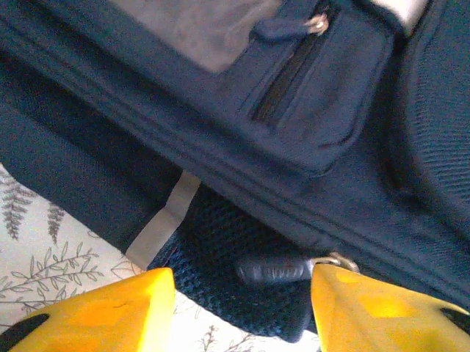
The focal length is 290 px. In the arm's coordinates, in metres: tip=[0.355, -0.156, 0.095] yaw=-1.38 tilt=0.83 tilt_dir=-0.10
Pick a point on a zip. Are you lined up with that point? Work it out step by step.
Zip: at (316, 27)
Going straight down, the gripper lands at: (206, 279)
Error right in the image ≈ 0.048 m
Error up in the image ≈ 0.132 m
Image right, in the arm's axes = (cos(yaw), sin(yaw)) = (cos(-1.38), sin(-1.38)) = (0.190, -0.982)
Image up, in the arm's axes = (-sin(yaw), cos(yaw)) = (0.982, 0.190)
Move = error right * image right + error up * image up = 0.048 * (0.190, -0.982) + 0.132 * (0.982, 0.190) = (0.139, -0.022) m
Target = tip + move = (0.355, -0.156) + (0.139, -0.022) = (0.494, -0.178) m
Distance to move = sqrt(0.139^2 + (-0.022)^2) = 0.141 m
Lined up (within 0.02 m)? 0.141 >= 0.02, so no
